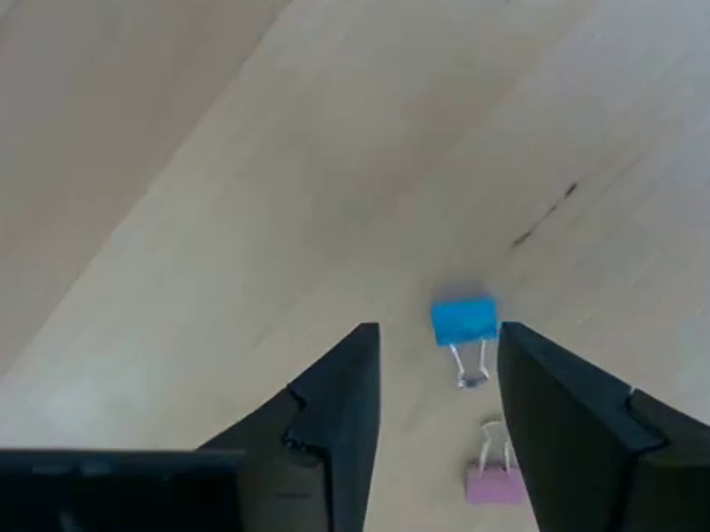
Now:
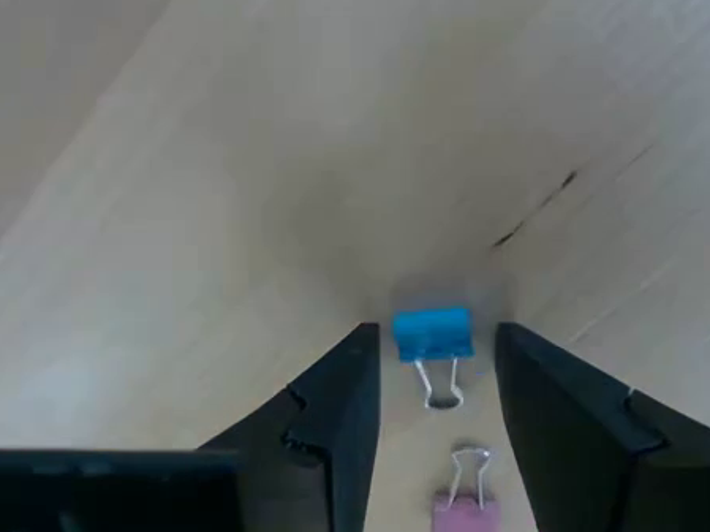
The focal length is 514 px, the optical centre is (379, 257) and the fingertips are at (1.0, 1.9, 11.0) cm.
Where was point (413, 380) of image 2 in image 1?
[448, 362]
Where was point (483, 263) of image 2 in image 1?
[503, 261]
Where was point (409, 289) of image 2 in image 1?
[442, 283]
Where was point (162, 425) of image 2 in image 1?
[221, 413]
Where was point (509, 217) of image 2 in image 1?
[522, 223]
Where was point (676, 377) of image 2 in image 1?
[662, 353]
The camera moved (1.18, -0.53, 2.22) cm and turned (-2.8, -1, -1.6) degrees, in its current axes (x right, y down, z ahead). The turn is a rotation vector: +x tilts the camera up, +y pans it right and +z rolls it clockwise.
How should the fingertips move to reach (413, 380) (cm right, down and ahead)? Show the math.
In image 1: (448, 362)
Lens distortion: small
Without the rotation = (448, 362) rotated by (2.8, 1, 1.6) degrees = (454, 338)
Parallax in y = 338 - 380 = -42 px
Pixels from centre = 338 - 257 = 81 px
Depth = (focal length * move down - pixels from centre * move ahead) / parallax = (514 * (-0.53) - 81 * 2.22) / (-42) = (-272.42 - 179.82) / (-42) = -452.24 / (-42) = 10.8 cm
Right of the camera = (x - centre x) * depth / focal length = (413 - 379) * 10.8 / 514 = 0.7 cm
Down from the camera = (y - centre y) * depth / focal length = (380 - 257) * 10.8 / 514 = 2.6 cm
From the fingertips = (right, down, depth) - fingertips = (0.7, 2.6, 10.8) - (1.0, 1.9, 11.0) = (-0.3, 0.7, -0.2) cm
If I closed now, would that point be between the fingertips? yes
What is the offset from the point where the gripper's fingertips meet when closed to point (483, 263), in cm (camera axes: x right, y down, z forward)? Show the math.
In image 1: (503, 261)
Lens distortion: small
Without the rotation = (503, 261) rotated by (2.8, 1, 1.6) degrees = (513, 239)
Parallax in x = 513 - 483 = 30 px
Pixels from centre = 513 - 379 = 134 px
Depth = (focal length * move right - pixels from centre * move ahead) / parallax = (514 * 1.18 - 134 * 2.22) / 30 = (606.52 - 297.48) / 30 = 309.04 / 30 = 10.3 cm
Right of the camera = (x - centre x) * depth / focal length = (483 - 379) * 10.3 / 514 = 2.1 cm
Down from the camera = (y - centre y) * depth / focal length = (263 - 257) * 10.3 / 514 = 0.1 cm
From the fingertips = (right, down, depth) - fingertips = (2.1, 0.1, 10.3) - (1.0, 1.9, 11.0) = (1.1, -1.8, -0.7) cm
If I closed now, would that point be between the fingertips? no
